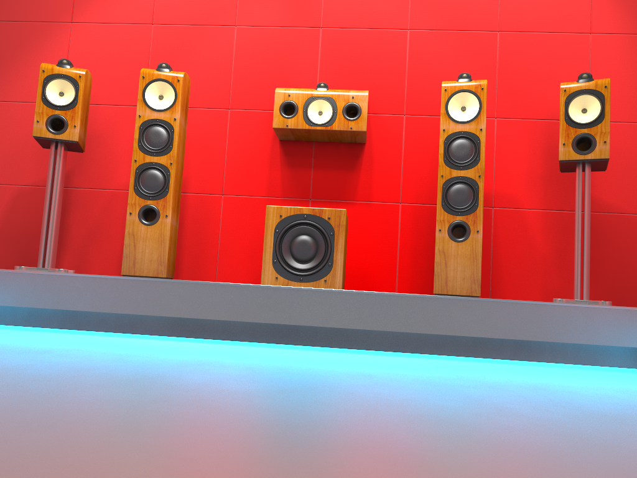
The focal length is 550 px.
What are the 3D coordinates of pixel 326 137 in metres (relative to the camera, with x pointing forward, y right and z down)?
(3.03, 0.04, -0.55)

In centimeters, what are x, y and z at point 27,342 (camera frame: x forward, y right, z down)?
(195, -103, 36)

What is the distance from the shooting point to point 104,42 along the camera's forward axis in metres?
3.27

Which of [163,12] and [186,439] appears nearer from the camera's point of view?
[186,439]

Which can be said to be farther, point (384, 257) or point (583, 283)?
point (384, 257)

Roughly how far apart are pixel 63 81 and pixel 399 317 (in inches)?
77.1

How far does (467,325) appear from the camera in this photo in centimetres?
218

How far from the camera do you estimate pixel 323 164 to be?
10.2 ft

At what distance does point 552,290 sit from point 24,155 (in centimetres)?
308

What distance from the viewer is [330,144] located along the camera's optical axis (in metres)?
3.10

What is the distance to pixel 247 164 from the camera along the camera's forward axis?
3.13 metres

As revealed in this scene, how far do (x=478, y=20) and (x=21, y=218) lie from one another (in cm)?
285

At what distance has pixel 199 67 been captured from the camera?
3211 mm

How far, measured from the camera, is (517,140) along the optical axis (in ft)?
9.92

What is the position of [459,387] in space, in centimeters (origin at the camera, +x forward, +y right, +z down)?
(152, 39, 41)

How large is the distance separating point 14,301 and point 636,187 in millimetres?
3094

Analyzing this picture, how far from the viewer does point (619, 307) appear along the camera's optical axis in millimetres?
2138

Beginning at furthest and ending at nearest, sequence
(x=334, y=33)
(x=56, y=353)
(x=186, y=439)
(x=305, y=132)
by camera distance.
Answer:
1. (x=334, y=33)
2. (x=305, y=132)
3. (x=56, y=353)
4. (x=186, y=439)

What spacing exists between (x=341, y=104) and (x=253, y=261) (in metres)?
0.98

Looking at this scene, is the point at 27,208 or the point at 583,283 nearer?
the point at 583,283

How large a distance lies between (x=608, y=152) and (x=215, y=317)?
1834mm

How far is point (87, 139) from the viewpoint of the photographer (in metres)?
3.22

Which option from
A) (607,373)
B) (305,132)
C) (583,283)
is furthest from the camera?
(305,132)
